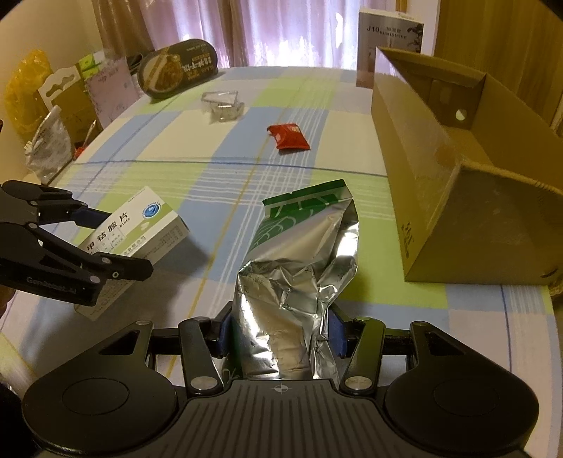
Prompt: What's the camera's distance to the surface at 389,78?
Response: 24.7 cm

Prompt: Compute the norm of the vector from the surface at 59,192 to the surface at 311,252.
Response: 23.7 cm

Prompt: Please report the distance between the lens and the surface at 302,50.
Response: 119.3 cm

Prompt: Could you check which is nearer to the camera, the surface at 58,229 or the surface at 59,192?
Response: the surface at 59,192

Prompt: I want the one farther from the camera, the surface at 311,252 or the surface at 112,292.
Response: the surface at 112,292

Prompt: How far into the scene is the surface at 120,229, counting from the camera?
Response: 20.1 cm

